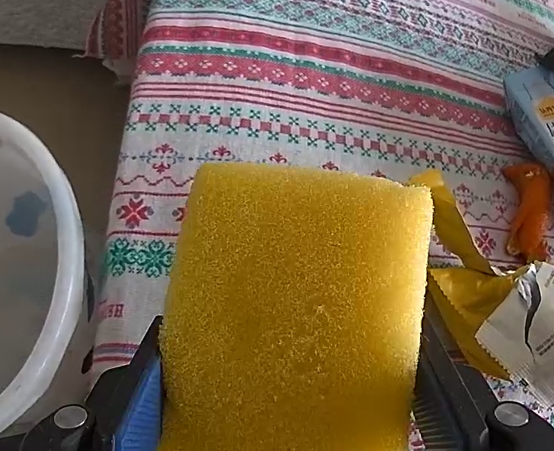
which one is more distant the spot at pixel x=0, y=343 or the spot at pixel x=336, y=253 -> The spot at pixel x=0, y=343
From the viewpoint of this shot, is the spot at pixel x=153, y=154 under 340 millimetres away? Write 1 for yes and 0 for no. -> 1
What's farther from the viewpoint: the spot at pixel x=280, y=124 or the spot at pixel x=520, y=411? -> The spot at pixel x=280, y=124
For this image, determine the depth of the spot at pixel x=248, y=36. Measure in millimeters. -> Approx. 272 millimetres
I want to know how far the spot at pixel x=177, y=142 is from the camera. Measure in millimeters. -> Approx. 232 millimetres
